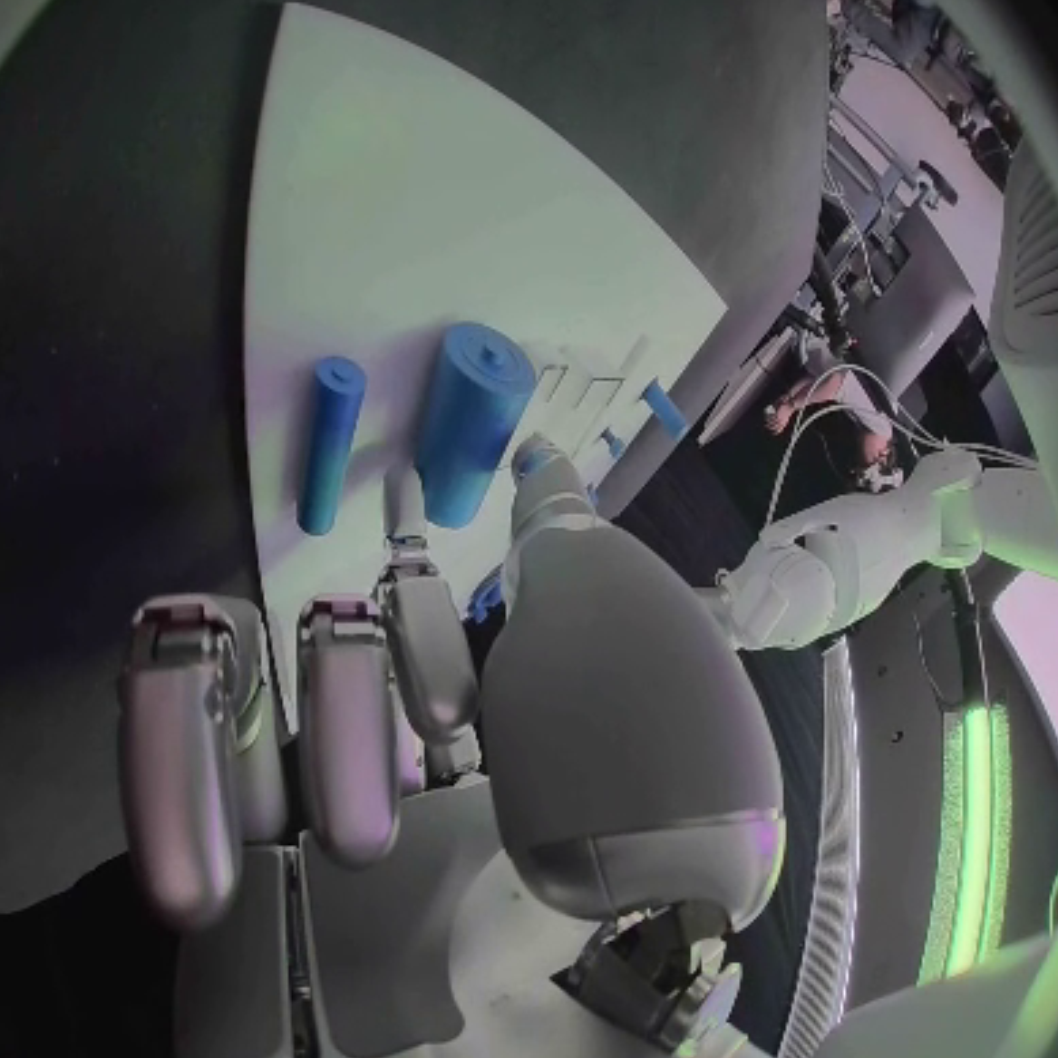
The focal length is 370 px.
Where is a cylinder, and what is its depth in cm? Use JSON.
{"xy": [482, 382], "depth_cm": 10.3}
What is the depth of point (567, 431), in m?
0.20
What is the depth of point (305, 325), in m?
0.08
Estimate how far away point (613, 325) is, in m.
0.17
